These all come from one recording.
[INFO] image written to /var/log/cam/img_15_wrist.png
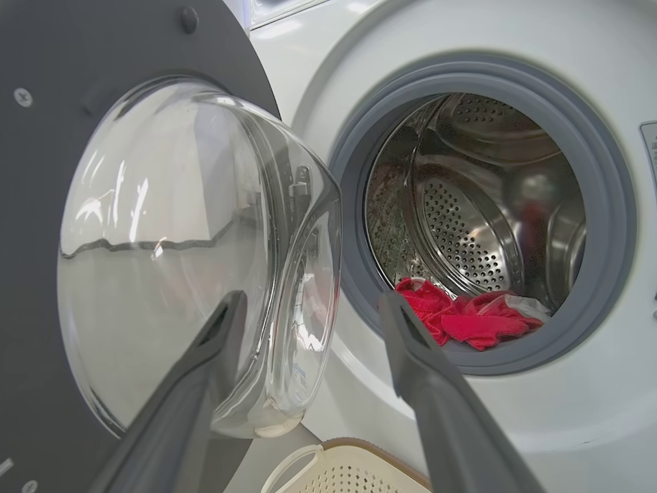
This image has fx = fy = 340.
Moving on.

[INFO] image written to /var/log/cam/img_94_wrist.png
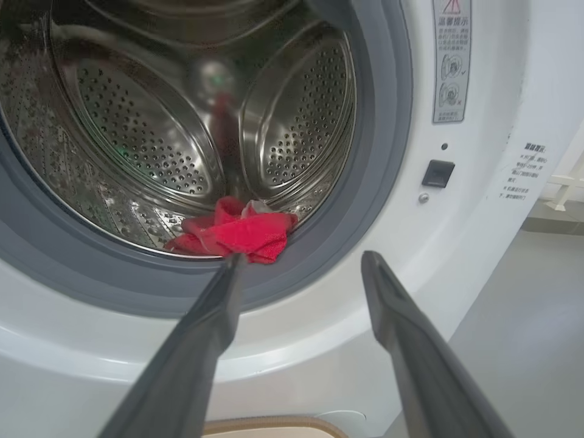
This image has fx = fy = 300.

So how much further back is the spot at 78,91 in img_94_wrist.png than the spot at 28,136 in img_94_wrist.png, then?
9.1 centimeters behind.
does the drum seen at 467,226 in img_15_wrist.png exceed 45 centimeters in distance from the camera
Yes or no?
yes
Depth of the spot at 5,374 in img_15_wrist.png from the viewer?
Maybe 12.4 centimeters.
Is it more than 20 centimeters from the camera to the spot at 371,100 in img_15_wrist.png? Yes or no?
yes
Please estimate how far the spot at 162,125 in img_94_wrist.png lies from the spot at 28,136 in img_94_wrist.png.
18.8 centimeters or so.
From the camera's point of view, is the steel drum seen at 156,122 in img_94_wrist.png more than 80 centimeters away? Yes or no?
no
